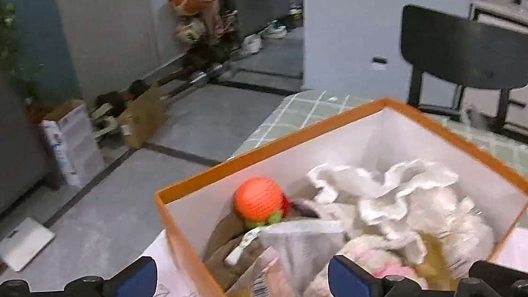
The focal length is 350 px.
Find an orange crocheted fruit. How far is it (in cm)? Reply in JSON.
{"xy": [259, 196], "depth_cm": 30.1}
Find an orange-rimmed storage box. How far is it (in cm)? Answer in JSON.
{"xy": [376, 135], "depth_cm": 40.9}
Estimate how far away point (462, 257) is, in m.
0.274
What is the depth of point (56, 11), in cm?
159.6
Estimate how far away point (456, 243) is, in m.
0.282
